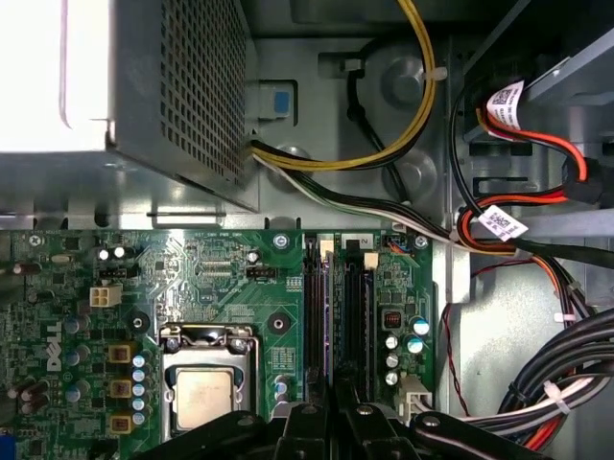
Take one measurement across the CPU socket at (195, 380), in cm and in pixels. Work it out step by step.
Physical size ≈ 5.0 cm
Edge pixels: (161, 381), (258, 380)
Apparent size = √((258 - 161)² + (381 - 380)²) = 97 px
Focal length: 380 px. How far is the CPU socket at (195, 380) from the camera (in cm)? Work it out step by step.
Distance = focal length · physical size / apparent size = 380 · 5.0 / 97 = 19.6 cm
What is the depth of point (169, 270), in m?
0.201
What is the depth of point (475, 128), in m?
0.185
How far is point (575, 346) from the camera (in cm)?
14.2
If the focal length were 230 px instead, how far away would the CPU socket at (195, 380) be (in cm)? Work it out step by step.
Distance = focal length · physical size / apparent size = 230 · 5.0 / 97 = 11.9 cm
